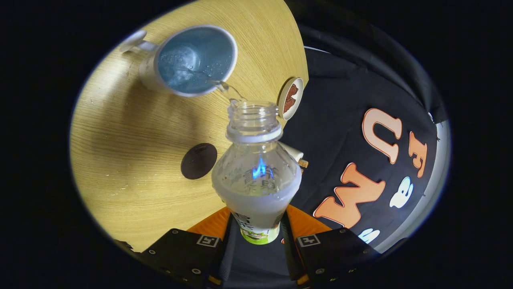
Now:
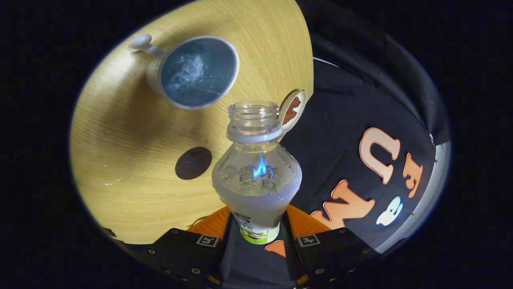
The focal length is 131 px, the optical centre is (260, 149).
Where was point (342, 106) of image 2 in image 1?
[339, 91]
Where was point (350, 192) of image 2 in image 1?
[360, 175]
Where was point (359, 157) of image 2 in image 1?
[363, 138]
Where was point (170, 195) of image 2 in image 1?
[180, 197]
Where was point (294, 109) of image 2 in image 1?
[292, 96]
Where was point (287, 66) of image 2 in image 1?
[280, 54]
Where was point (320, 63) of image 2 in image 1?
[312, 51]
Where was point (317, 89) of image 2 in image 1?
[312, 76]
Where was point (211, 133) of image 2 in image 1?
[214, 127]
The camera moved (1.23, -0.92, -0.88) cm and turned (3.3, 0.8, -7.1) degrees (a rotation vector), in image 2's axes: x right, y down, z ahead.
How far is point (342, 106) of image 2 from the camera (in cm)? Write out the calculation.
Match in image 1: (339, 91)
Lens distortion: too large to triangulate
Depth by eye ≈ 66.0 cm
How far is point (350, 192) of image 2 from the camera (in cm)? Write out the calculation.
Match in image 1: (360, 175)
Lens distortion: too large to triangulate
Depth by eye ≈ 51.2 cm
